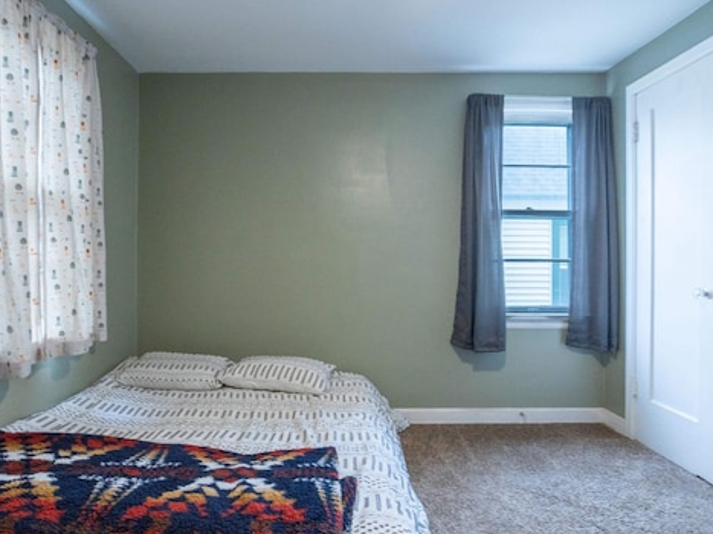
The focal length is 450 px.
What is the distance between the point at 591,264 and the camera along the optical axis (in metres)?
3.13

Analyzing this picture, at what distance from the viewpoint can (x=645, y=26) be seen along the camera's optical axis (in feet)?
8.65

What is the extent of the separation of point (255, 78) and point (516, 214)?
2.09 meters

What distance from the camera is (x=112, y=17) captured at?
2.40m

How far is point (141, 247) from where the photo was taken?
309cm

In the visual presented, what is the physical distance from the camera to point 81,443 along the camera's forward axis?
154cm

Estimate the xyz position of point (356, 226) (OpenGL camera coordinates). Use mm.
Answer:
(-7, 286, -3167)

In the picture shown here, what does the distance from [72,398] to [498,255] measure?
2660 mm

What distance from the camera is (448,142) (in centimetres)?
319

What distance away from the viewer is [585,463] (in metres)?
2.59

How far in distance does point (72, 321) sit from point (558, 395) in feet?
10.1

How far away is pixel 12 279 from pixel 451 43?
2608 mm

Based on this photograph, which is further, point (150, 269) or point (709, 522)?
point (150, 269)

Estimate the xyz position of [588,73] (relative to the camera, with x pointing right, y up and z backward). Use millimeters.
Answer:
(1636, 1369, -3264)

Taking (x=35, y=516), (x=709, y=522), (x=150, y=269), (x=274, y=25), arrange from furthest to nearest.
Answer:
(x=150, y=269)
(x=274, y=25)
(x=709, y=522)
(x=35, y=516)

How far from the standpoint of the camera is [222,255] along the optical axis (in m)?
3.12

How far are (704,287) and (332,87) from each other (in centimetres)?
251

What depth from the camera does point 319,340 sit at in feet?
10.3

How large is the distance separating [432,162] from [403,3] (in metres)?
1.11

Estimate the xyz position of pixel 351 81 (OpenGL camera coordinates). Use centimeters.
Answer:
(-4, 130, -315)

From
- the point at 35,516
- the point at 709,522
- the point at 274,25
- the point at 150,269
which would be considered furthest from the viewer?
the point at 150,269

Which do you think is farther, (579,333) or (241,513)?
(579,333)

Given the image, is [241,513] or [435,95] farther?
[435,95]
